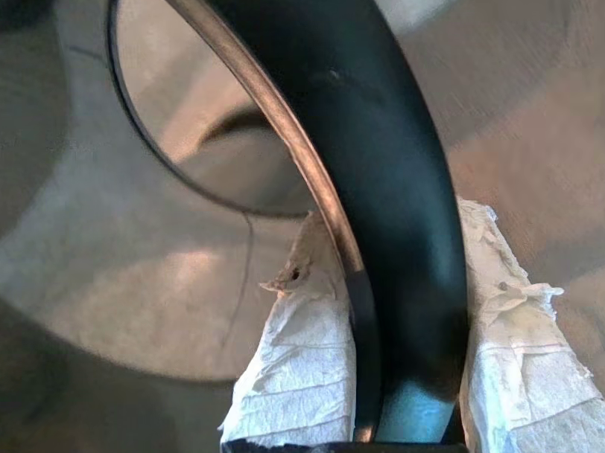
closer to viewer pixel (582,312) vs pixel (564,18): Pixel (564,18)
pixel (451,45) camera distance: 52.8 cm
measured depth of pixel (542,81): 50.3 cm
est. distance pixel (451,68) to pixel (468,98): 3.9 cm
